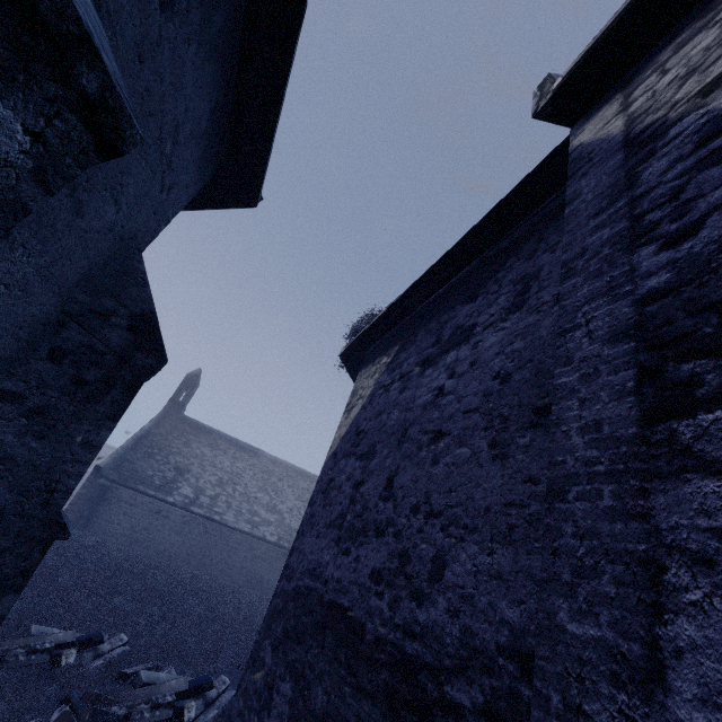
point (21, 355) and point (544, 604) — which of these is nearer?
point (544, 604)

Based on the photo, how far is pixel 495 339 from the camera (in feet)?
13.3

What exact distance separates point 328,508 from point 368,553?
1.87m

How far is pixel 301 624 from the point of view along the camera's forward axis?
478cm

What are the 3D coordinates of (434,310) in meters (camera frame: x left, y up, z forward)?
(-1.26, 0.85, 6.14)

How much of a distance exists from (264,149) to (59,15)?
421 centimetres

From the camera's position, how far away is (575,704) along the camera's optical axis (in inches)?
48.6

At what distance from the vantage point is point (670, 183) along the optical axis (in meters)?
2.01

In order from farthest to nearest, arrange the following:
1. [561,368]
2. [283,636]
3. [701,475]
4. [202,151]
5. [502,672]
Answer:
[283,636], [202,151], [502,672], [561,368], [701,475]

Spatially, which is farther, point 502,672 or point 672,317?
point 502,672

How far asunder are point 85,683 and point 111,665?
71cm

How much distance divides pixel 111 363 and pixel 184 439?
26.5 m

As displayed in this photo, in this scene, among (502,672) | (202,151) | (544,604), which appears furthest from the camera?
(202,151)

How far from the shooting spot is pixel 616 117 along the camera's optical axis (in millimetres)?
2834

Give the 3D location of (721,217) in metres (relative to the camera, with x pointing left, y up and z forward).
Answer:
(-1.64, 0.65, 1.64)

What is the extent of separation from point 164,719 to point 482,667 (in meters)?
4.91

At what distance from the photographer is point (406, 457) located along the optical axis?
4.50m

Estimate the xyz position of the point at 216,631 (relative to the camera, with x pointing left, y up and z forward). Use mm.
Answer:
(3906, -7280, 9727)

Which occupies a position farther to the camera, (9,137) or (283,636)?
(283,636)

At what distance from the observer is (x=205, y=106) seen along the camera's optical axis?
13.9 ft

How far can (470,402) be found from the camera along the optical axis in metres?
3.88

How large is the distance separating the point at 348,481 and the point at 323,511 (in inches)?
32.1

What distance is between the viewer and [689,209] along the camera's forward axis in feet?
5.94
